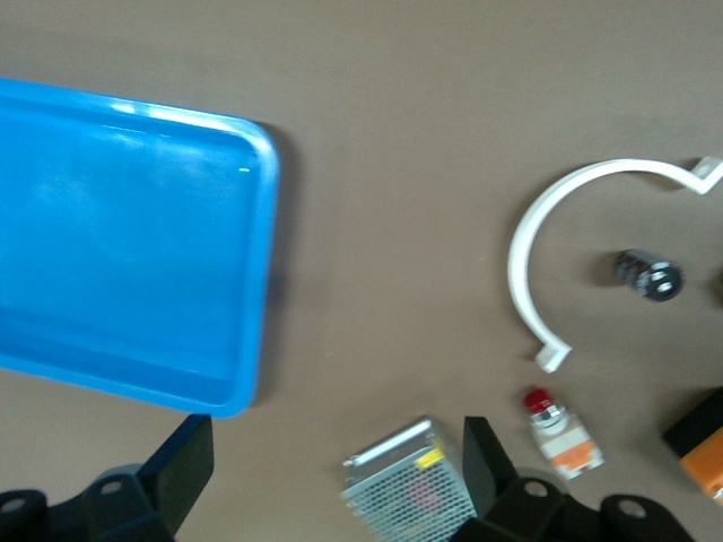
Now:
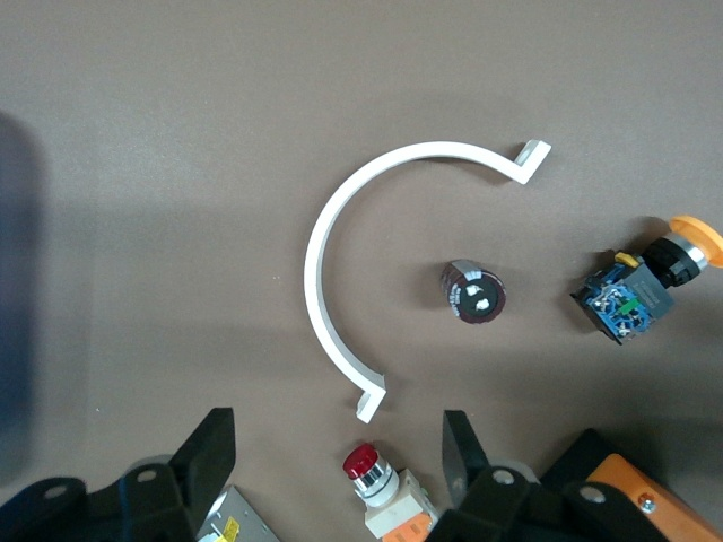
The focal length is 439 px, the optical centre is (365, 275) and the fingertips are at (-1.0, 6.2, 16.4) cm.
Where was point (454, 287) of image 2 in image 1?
[644, 274]
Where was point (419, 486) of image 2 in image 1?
[580, 422]
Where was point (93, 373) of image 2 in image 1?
[329, 327]
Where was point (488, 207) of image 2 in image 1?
[662, 208]
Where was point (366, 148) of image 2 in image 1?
[566, 161]
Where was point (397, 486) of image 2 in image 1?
[568, 420]
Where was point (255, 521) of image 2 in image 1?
[447, 441]
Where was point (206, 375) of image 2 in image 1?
[417, 333]
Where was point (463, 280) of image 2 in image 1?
[651, 268]
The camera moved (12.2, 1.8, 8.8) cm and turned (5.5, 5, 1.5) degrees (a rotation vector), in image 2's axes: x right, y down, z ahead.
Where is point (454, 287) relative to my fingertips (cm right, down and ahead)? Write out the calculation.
In image 1: (644, 274)
Lens distortion: small
With the camera's turn undone = (644, 274) rotated by (-5.5, -5, -1.5) degrees = (594, 309)
Parallax in x = 594 − 454 = 140 px
Pixels from centre = 594 − 365 = 229 px
Depth = (focal length × move right − pixels from centre × move ahead) ÷ parallax = (439 × 12.2 − 229 × 8.8) ÷ 140 = (5355.8 − 2015.2) ÷ 140 = 3340.6 ÷ 140 = 23.9 cm
Right of the camera = (x − centre x) × depth ÷ focal length = (454 − 365) × 23.9 ÷ 439 = 4.8 cm
Down from the camera = (y − centre y) × depth ÷ focal length = (287 − 275) × 23.9 ÷ 439 = 0.7 cm
From the fingertips = (right, down, depth) − fingertips = (4.8, 0.7, 23.9) − (-1.0, 6.2, 16.4) = (5.8, -5.5, 7.5) cm
Would closing now pinch that exact spot? no
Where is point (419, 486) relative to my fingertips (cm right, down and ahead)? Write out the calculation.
In image 1: (580, 422)
Lens distortion: small
With the camera's turn undone = (580, 422) rotated by (-5.5, -5, -1.5) degrees = (545, 458)
Parallax in x = 545 − 419 = 126 px
Pixels from centre = 545 − 365 = 180 px
Depth = (focal length × move right − pixels from centre × move ahead) ÷ parallax = (439 × 12.2 − 180 × 8.8) ÷ 126 = (5355.8 − 1584) ÷ 126 = 3771.8 ÷ 126 = 29.9 cm
Right of the camera = (x − centre x) × depth ÷ focal length = (419 − 365) × 29.9 ÷ 439 = 3.7 cm
Down from the camera = (y − centre y) × depth ÷ focal length = (486 − 275) × 29.9 ÷ 439 = 14.4 cm
From the fingertips = (right, down, depth) − fingertips = (3.7, 14.4, 29.9) − (-1.0, 6.2, 16.4) = (4.7, 8.2, 13.5) cm
Would closing now pinch that exact spot? no
